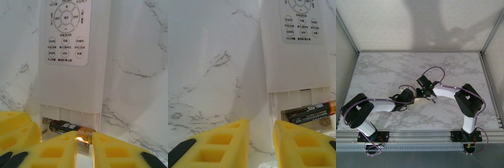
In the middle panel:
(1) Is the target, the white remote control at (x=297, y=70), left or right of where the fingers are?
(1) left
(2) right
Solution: (2) right
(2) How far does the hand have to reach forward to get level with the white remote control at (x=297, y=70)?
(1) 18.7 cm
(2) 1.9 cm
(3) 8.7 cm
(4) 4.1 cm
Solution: (2) 1.9 cm
